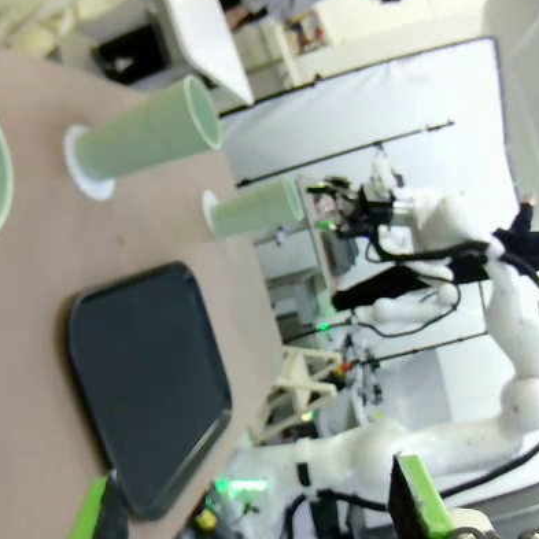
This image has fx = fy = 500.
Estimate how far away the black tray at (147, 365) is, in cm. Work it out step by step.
True span ≈ 26.5 cm
Edges: (120, 281), (184, 486)
Span in the image = √((184 − 120)² + (486 − 281)²) = 215 px
Depth = focal length × true span / span in the image = 500 × 26.5 / 215 = 61.6 cm
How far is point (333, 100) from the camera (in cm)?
259.4
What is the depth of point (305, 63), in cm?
364.9
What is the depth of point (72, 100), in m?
0.583
